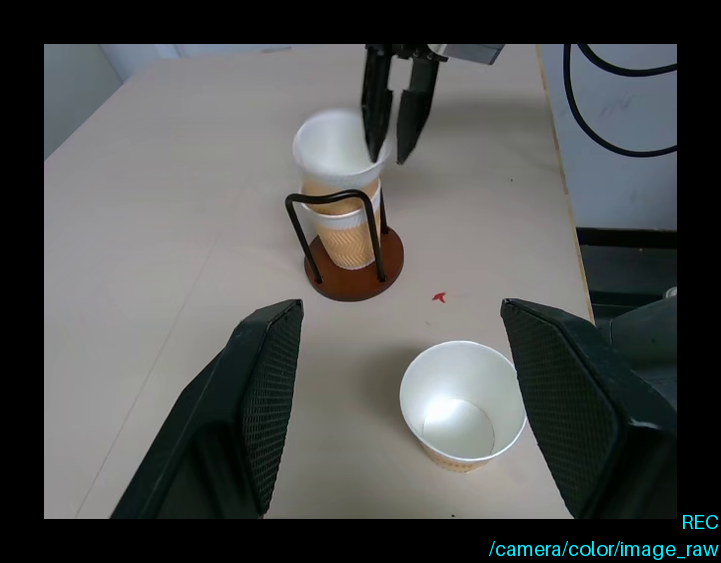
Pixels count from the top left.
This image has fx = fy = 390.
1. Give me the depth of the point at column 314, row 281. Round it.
40 centimeters
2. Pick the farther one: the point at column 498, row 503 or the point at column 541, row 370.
the point at column 498, row 503
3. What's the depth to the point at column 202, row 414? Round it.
6 centimeters
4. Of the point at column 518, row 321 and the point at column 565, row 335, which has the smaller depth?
the point at column 565, row 335
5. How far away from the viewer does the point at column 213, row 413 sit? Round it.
6 centimeters
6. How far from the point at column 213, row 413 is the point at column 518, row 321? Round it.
7 centimeters
